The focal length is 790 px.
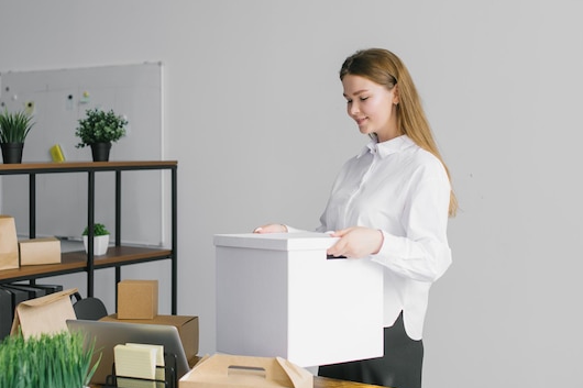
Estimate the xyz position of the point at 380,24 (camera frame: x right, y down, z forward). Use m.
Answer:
(0.38, -0.73, 3.42)

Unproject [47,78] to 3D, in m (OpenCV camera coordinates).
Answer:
(-1.39, -0.66, 4.51)

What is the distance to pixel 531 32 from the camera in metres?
3.09

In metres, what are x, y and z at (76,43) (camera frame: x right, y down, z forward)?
(-1.20, -0.84, 4.40)

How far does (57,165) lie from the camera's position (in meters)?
3.42

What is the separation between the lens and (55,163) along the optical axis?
3.42m

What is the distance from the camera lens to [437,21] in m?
3.28

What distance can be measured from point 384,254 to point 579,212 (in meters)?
1.51

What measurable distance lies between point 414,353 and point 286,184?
169cm

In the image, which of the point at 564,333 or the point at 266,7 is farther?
the point at 266,7

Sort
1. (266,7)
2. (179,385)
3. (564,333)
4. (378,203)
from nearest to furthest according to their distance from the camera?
(179,385)
(378,203)
(564,333)
(266,7)

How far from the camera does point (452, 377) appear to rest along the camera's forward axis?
330 cm

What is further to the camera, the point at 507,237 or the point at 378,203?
the point at 507,237

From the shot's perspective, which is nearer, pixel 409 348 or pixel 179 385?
pixel 179 385

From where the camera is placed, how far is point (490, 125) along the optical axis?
10.5 feet

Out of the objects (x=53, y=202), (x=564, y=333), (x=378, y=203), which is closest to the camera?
(x=378, y=203)

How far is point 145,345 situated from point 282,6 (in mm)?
2363

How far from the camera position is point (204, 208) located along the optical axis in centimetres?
400

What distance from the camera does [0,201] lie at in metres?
4.64

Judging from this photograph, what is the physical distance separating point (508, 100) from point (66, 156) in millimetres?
2503

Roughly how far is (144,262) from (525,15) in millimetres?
2121

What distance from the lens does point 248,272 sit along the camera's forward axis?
68.0 inches

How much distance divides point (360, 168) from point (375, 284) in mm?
530
